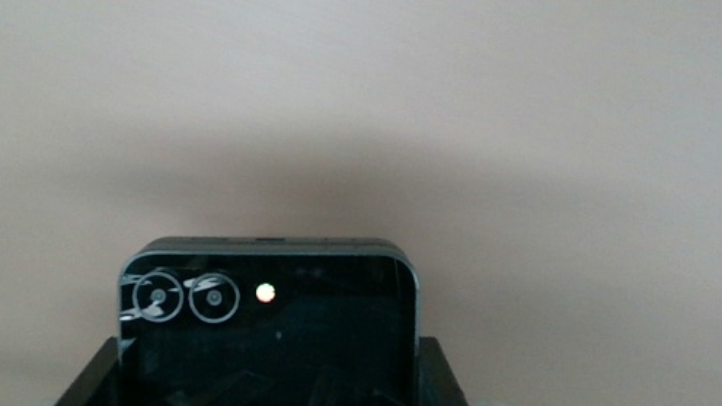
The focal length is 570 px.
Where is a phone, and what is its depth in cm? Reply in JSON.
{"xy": [268, 349], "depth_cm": 13.3}
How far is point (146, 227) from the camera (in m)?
0.225
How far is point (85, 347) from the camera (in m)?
0.232
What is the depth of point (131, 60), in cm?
21.7
